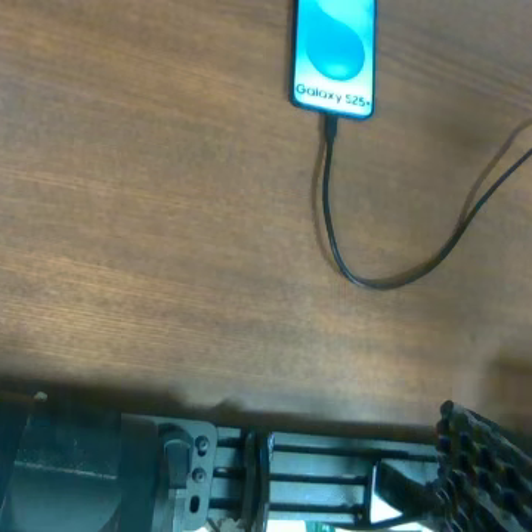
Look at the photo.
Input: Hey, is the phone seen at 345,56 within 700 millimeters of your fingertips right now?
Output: yes
